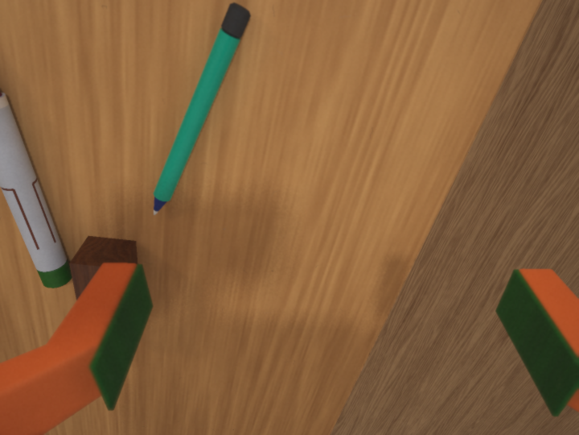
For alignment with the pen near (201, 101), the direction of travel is left.
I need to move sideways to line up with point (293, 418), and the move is 0.7 centimeters left.
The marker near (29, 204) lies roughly 14.9 centimeters from the fingertips.
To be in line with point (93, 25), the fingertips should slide 8.4 centimeters left.
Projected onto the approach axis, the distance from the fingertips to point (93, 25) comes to 9.0 centimeters.
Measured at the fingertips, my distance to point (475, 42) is 12.0 centimeters.
